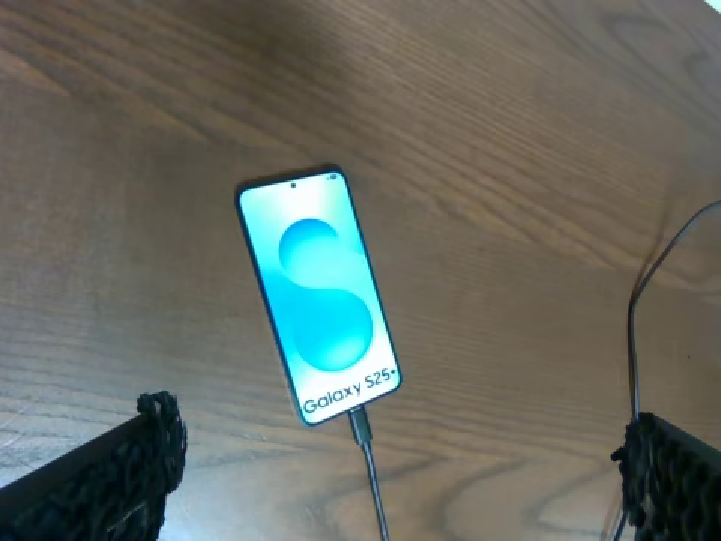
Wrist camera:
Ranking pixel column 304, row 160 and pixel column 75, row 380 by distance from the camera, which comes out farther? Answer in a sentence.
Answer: Of pixel column 304, row 160 and pixel column 75, row 380, the more distant from the viewpoint is pixel column 304, row 160.
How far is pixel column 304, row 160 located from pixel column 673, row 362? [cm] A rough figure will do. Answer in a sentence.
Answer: Pixel column 304, row 160 and pixel column 673, row 362 are 42 cm apart.
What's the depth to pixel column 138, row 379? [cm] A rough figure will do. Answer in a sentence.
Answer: The estimated depth of pixel column 138, row 379 from the camera is 29 cm.
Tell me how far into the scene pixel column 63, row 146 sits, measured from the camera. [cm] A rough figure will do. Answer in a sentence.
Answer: The depth of pixel column 63, row 146 is 28 cm.
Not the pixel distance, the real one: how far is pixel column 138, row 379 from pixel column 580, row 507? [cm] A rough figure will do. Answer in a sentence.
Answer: The segment joining pixel column 138, row 379 and pixel column 580, row 507 has a length of 37 cm.
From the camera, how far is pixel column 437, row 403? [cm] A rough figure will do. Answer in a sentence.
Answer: In this image, the depth of pixel column 437, row 403 is roughly 36 cm.
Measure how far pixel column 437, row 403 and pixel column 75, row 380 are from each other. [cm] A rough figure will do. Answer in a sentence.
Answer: Pixel column 437, row 403 and pixel column 75, row 380 sit about 23 cm from each other.
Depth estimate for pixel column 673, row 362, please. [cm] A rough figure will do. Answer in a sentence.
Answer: The z-distance from the camera to pixel column 673, row 362 is 47 cm.
